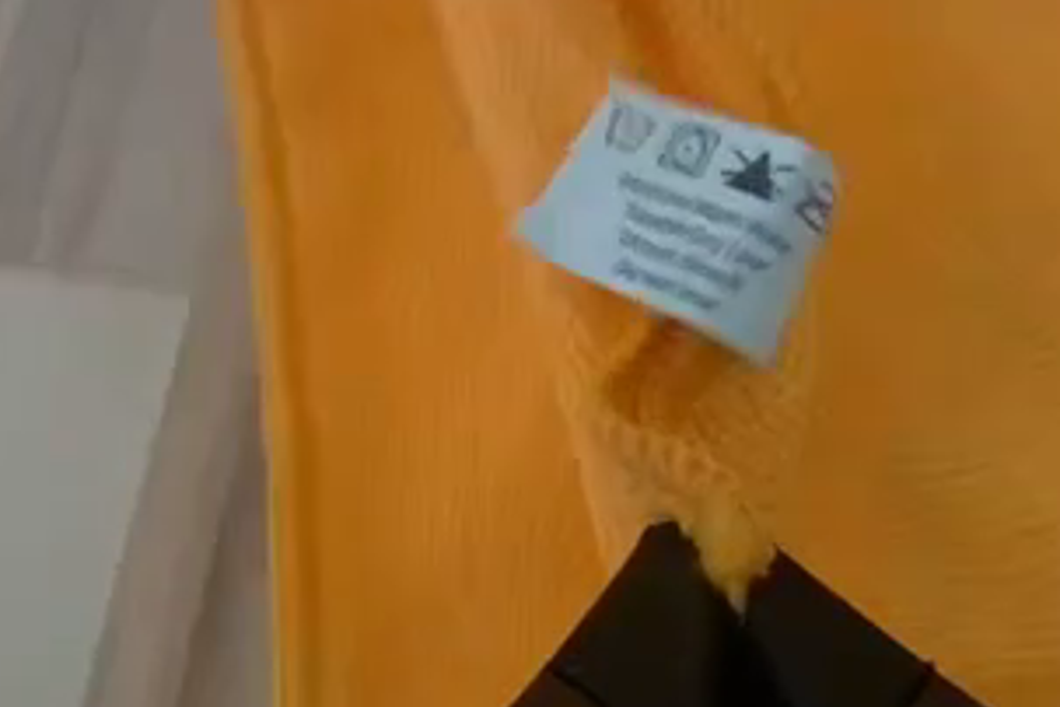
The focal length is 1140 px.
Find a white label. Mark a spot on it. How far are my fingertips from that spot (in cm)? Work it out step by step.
Where the fingertips would meet: at (723, 596), depth ≈ 11.0 cm
White label: at (683, 215), depth ≈ 11.2 cm
Forward = object depth - fingertip depth = 11.2 - 11.0 = 0.2 cm
Right of the fingertips ≈ -0.4 cm
Down from the fingertips ≈ -3.7 cm
Total distance = sqrt(forward^2 + right^2 + down^2) = sqrt(0.2^2 + (-0.4)^2 + (-3.7)^2) = 3.7 cm
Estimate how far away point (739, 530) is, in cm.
10.5
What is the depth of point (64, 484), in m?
0.160
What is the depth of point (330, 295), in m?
0.150
